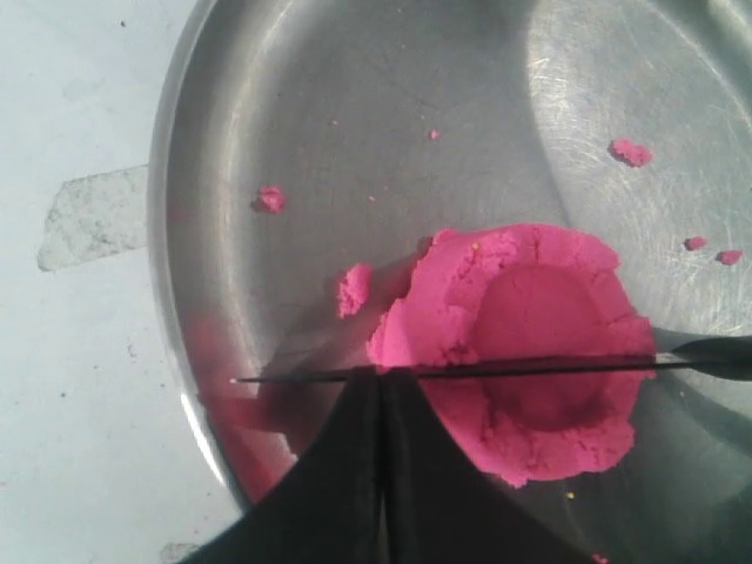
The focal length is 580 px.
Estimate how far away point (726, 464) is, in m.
0.194
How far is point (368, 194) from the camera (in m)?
0.166
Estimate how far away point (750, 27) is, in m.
0.226
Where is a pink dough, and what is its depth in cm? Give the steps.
Pixel: (354, 288)
Endpoints: (350, 314), (356, 265)
Size in the image = sqrt((356 - 350)^2 + (314 - 265)^2) = 49 px
Physical size ≈ 1.4 cm
Distance = focal length * physical size / size in the image = 580 * 1.4 / 49 = 16.6 cm
